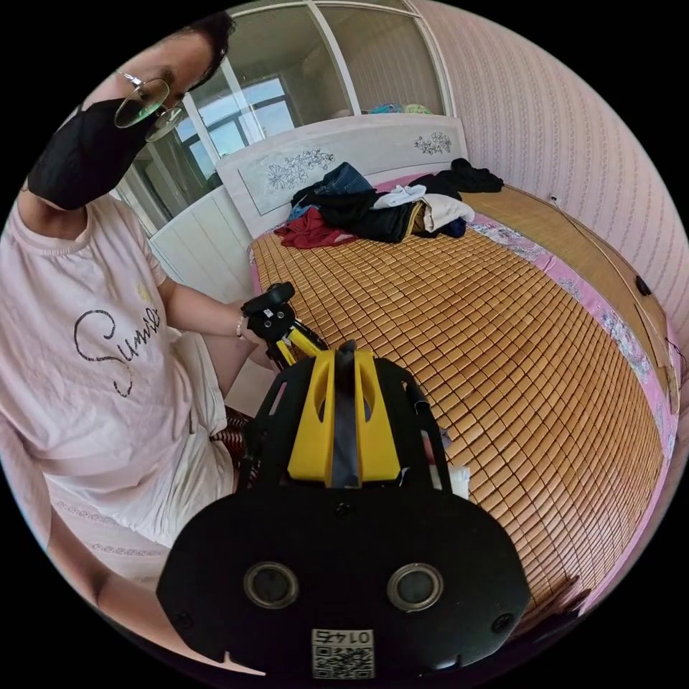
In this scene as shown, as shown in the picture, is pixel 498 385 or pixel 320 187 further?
pixel 320 187

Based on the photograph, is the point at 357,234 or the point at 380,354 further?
the point at 357,234

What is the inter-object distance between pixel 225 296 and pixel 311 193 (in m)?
0.94

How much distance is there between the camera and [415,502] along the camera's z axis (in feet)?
0.14

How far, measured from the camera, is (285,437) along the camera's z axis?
0.07 meters

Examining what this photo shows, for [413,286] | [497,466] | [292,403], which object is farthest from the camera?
[413,286]

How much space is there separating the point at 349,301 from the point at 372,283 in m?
0.08

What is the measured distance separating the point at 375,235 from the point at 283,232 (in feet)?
1.62

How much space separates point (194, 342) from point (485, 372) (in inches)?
24.37

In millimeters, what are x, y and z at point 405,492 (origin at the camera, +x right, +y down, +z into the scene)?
(17, 40, 47)

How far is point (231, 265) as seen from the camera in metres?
1.13

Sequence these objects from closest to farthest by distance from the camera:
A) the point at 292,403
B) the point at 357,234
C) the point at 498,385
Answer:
the point at 292,403 → the point at 498,385 → the point at 357,234

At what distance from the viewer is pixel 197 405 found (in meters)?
0.33

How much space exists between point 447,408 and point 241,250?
1355 millimetres

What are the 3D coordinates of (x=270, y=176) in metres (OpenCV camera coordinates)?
(-0.388, -0.913, 0.780)

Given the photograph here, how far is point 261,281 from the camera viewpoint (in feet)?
2.16

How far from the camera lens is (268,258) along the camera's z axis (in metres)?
0.75

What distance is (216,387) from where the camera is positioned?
40.5 centimetres

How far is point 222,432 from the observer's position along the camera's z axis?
40.2cm

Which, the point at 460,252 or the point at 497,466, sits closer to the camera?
the point at 497,466

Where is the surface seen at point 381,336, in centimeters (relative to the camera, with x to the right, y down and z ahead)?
(7.7, -2.7, 40.8)

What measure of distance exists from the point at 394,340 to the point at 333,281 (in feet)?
0.85

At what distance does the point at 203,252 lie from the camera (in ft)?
3.25
